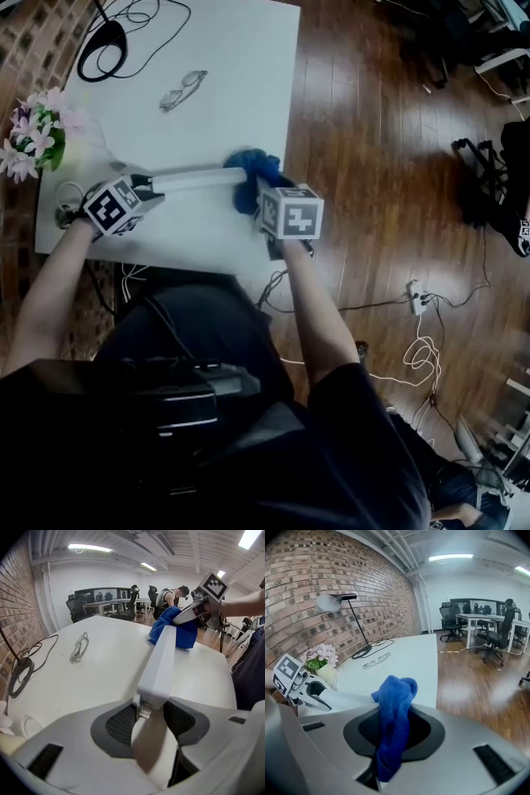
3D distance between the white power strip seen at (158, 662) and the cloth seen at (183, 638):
156 mm
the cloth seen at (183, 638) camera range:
183 mm
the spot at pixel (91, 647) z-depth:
222 mm
